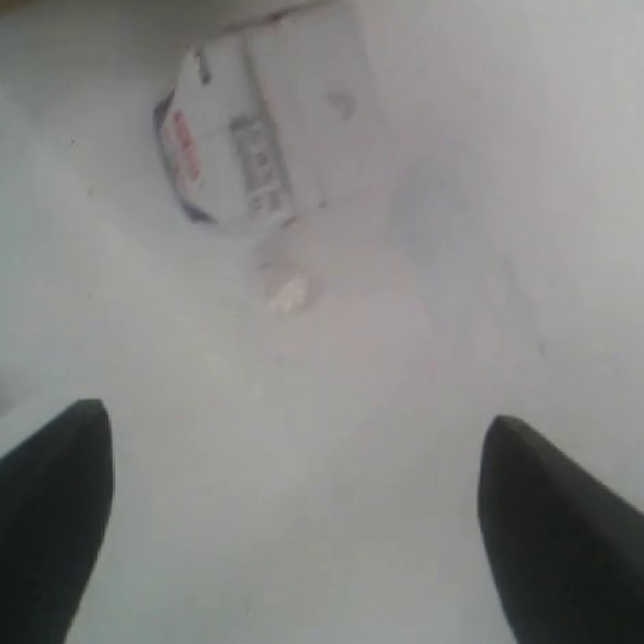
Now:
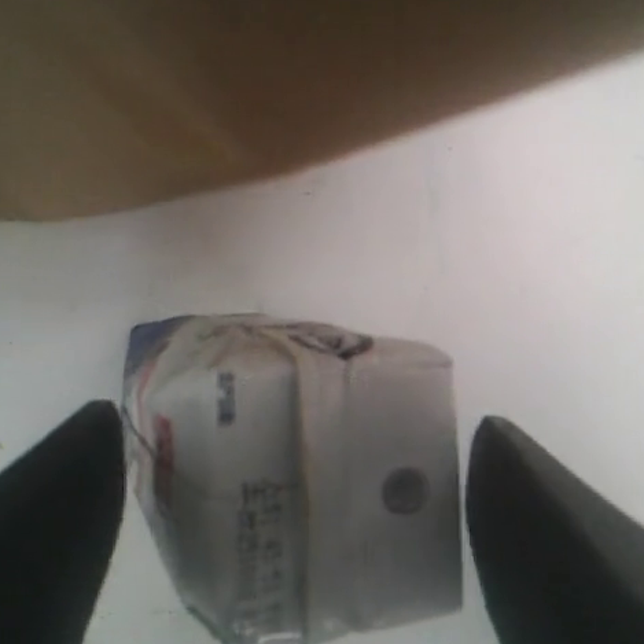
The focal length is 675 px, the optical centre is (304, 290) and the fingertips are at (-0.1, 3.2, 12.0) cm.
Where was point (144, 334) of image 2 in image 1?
[169, 102]
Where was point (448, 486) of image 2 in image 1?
[369, 93]
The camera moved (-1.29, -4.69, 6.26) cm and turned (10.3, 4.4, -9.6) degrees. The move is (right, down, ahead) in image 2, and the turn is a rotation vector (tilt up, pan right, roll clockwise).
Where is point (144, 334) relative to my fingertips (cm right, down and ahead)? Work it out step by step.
Same point in image 1: (169, 102)
Lens distortion: small
With the camera's turn undone = (169, 102) rotated by (-10.3, -4.4, 9.6) degrees = (143, 202)
Parallax in y = 202 − 334 = -132 px
Pixels from centre = 202 − 290 = -88 px
Depth = (focal length × move down − pixels from centre × move ahead) ÷ parallax = (675 × (-4.69) − (-88) × 6.26) ÷ (-132) = (-3165.75 − (-550.88)) ÷ (-132) = -2614.87 ÷ (-132) = 19.8 cm
Right of the camera = (x − centre x) × depth ÷ focal length = (144 − 304) × 19.8 ÷ 675 = -4.7 cm
Down from the camera = (y − centre y) × depth ÷ focal length = (334 − 290) × 19.8 ÷ 675 = 1.3 cm
Offset = (right, down, depth) − fingertips = (-4.7, 1.3, 19.8) − (-0.1, 3.2, 12.0) = (-4.6, -1.9, 7.8) cm
If I closed now, would that point be between the fingertips? no
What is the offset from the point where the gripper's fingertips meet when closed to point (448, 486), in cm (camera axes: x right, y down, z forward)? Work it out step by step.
Same point in image 1: (369, 93)
Lens distortion: small
With the camera's turn undone = (369, 93) rotated by (-10.3, -4.4, 9.6) degrees = (336, 228)
Parallax in y = 228 − 486 = -258 px
Pixels from centre = 228 − 290 = -62 px
Depth = (focal length × move down − pixels from centre × move ahead) ÷ parallax = (675 × (-4.69) − (-62) × 6.26) ÷ (-258) = (-3165.75 − (-388.12)) ÷ (-258) = -2777.63 ÷ (-258) = 10.8 cm
Right of the camera = (x − centre x) × depth ÷ focal length = (448 − 304) × 10.8 ÷ 675 = 2.3 cm
Down from the camera = (y − centre y) × depth ÷ focal length = (486 − 290) × 10.8 ÷ 675 = 3.1 cm
Offset = (right, down, depth) − fingertips = (2.3, 3.1, 10.8) − (-0.1, 3.2, 12.0) = (2.4, -0.1, -1.2) cm
If I closed now, would that point be between the fingertips? maybe
